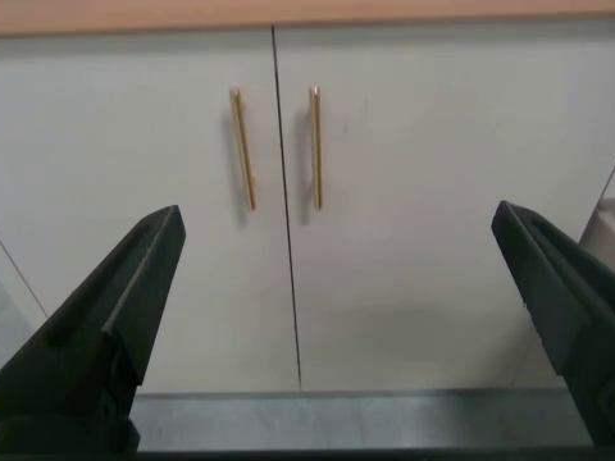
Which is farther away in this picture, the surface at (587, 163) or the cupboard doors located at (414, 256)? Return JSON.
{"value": "cupboard doors located at (414, 256)"}
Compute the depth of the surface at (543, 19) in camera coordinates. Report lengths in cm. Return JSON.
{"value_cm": 39.4}
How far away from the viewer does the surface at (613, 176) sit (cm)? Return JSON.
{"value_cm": 50.7}
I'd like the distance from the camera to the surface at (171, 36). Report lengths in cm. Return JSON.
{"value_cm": 39.9}
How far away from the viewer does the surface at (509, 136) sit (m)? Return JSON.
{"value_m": 0.471}
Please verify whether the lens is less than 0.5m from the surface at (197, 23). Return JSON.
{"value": true}
